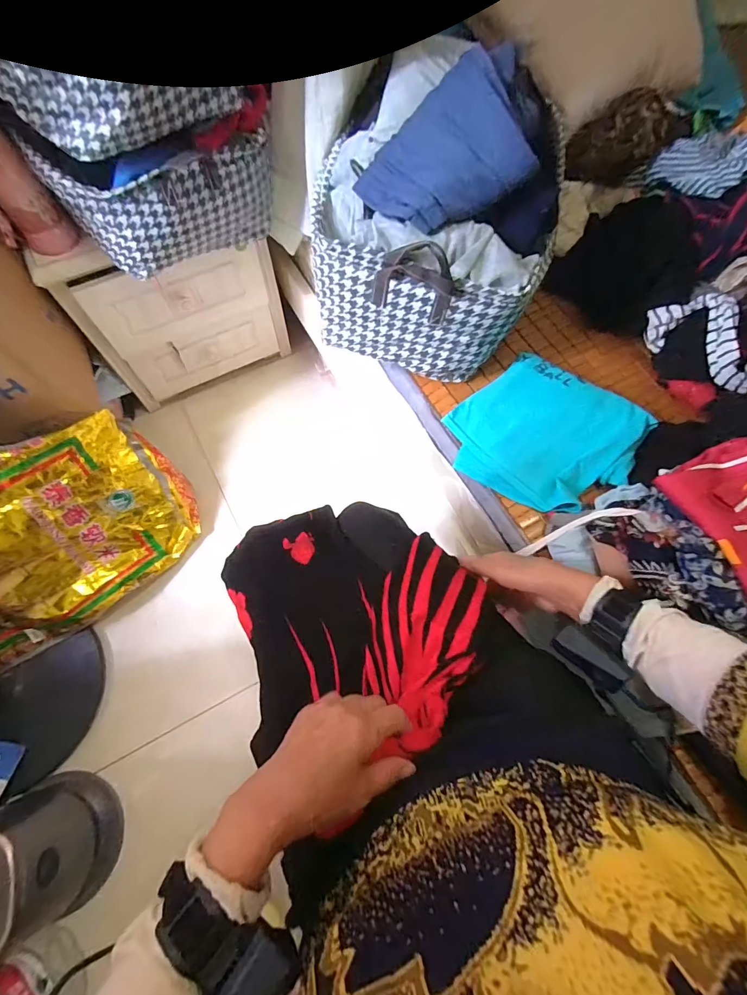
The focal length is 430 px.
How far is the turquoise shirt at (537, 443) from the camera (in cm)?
64.6
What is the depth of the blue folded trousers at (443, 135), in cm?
50.8
